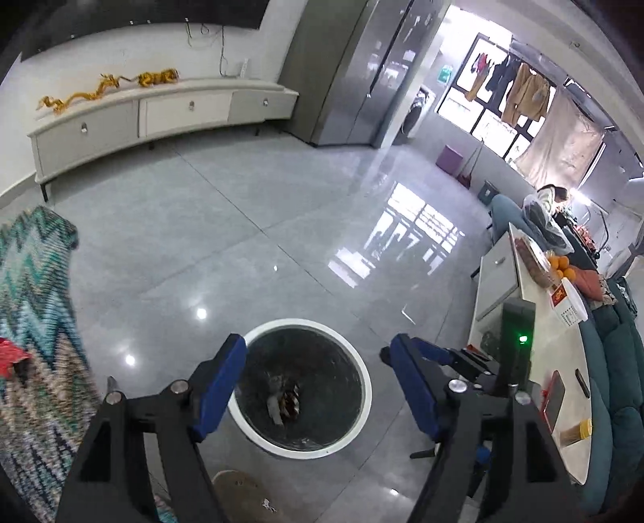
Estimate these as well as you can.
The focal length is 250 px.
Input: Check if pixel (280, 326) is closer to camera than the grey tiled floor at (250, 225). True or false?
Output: true
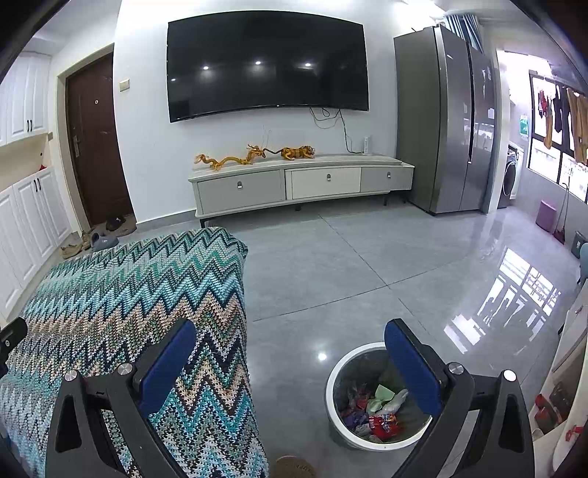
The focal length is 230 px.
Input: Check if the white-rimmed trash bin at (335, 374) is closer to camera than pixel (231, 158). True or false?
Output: true
